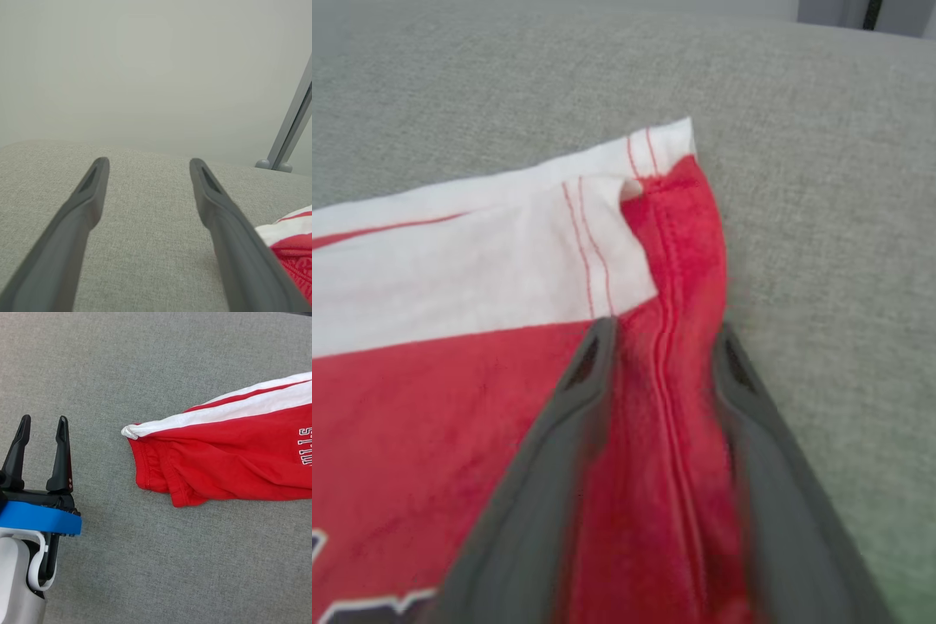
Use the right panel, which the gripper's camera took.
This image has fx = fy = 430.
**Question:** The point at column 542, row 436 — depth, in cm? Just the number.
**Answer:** 7

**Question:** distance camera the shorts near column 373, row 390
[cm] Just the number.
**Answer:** 10

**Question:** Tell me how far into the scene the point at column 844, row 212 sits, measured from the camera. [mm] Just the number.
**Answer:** 98

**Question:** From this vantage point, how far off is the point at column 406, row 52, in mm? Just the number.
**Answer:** 160

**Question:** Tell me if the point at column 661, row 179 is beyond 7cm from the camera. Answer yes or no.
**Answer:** Yes.

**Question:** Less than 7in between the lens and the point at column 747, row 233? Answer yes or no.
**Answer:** Yes.

